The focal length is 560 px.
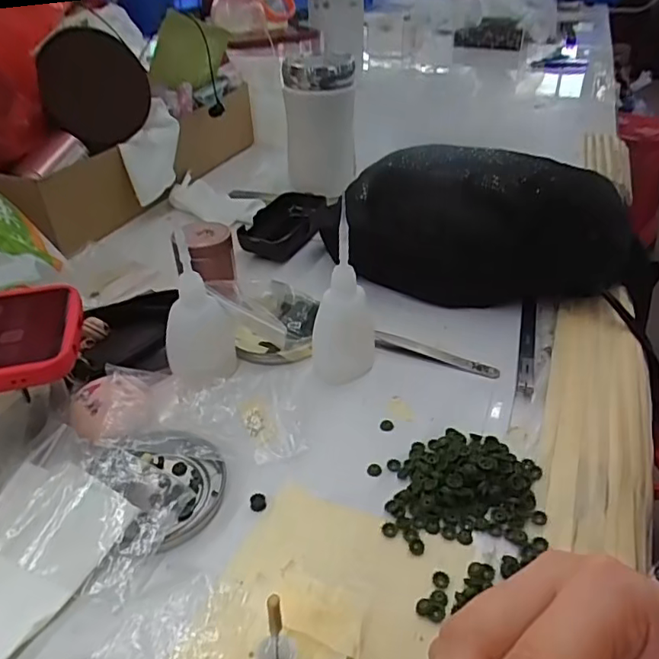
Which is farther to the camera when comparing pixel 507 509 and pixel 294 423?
pixel 294 423

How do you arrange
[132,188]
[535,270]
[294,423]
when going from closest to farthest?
[294,423]
[535,270]
[132,188]

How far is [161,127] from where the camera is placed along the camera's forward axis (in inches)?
22.96

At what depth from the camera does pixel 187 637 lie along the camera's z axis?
0.24 meters

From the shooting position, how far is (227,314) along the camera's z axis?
38.0cm

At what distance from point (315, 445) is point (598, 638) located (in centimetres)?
20.2

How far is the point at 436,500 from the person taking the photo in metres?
0.30

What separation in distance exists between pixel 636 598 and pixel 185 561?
0.676 feet

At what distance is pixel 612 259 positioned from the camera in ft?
1.43

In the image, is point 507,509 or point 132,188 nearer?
point 507,509

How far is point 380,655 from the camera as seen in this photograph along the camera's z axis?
24.2 centimetres

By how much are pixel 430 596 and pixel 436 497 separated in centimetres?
5.1

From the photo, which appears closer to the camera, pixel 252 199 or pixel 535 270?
pixel 535 270

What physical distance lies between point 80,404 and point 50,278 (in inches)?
4.40

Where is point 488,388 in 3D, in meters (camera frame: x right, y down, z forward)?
(0.111, 0.041, 0.386)

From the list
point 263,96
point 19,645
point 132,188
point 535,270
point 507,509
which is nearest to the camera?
point 19,645

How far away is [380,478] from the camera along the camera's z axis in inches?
12.64

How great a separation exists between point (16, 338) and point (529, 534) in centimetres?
28.5

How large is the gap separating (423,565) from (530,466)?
91 millimetres

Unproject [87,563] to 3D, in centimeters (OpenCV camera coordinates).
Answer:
(-11.3, 10.9, 26.4)

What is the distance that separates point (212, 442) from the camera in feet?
1.10

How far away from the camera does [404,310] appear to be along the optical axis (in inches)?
17.87

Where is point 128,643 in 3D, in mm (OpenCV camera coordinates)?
(-88, 138, 247)
